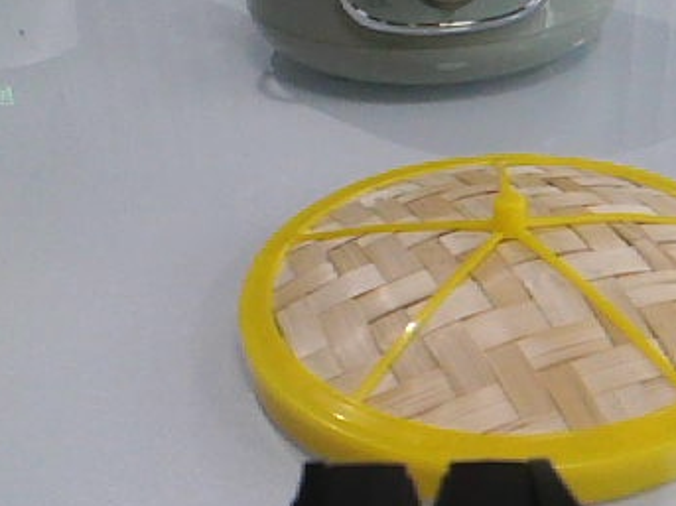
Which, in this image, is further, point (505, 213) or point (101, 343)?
point (101, 343)

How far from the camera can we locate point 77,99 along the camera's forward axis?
638mm

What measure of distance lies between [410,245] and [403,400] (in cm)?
8.2

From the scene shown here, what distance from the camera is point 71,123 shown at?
60.9cm

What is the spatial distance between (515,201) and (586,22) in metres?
0.253

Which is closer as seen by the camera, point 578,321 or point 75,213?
point 578,321

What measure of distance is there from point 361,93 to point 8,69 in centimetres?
25.2

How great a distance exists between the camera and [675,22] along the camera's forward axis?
677 mm

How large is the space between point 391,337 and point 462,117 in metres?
0.256

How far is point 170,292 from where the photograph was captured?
44.3 cm

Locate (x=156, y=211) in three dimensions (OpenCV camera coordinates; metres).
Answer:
(-0.092, -0.021, 0.505)

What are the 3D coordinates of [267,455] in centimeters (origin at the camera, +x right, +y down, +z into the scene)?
(-2.5, 7.2, 34.8)

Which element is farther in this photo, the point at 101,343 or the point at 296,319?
the point at 101,343

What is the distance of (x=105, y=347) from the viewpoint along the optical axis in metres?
0.411

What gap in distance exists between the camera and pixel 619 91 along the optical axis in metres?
0.587

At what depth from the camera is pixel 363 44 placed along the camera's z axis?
0.568m

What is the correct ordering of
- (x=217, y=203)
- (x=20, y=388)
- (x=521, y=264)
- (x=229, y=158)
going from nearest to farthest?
(x=521, y=264)
(x=20, y=388)
(x=217, y=203)
(x=229, y=158)

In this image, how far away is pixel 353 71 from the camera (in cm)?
58.6

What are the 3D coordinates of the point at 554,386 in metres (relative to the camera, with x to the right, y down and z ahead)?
(0.073, 0.045, 0.323)

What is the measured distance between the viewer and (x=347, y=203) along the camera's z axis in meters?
0.451

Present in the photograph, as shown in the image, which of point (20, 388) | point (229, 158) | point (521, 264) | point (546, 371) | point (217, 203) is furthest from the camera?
point (229, 158)

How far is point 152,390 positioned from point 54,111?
0.298 metres

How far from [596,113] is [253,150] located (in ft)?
0.659
